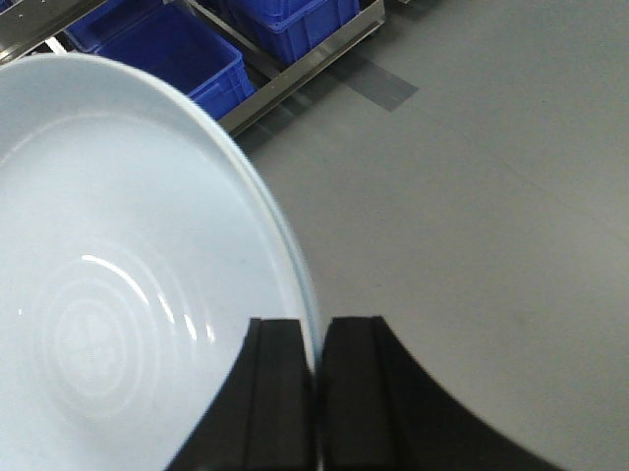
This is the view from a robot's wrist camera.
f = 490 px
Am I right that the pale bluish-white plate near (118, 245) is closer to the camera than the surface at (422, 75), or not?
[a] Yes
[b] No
a
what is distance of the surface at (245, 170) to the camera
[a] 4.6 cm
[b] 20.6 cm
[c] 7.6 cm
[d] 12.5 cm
d
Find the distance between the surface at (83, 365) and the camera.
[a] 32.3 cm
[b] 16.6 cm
b
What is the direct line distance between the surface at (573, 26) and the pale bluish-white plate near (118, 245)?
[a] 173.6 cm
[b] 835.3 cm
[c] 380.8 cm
a
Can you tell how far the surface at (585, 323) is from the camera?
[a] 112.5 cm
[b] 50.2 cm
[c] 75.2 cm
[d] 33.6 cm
a
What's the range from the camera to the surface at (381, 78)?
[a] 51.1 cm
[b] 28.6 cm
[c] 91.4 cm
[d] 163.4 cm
d
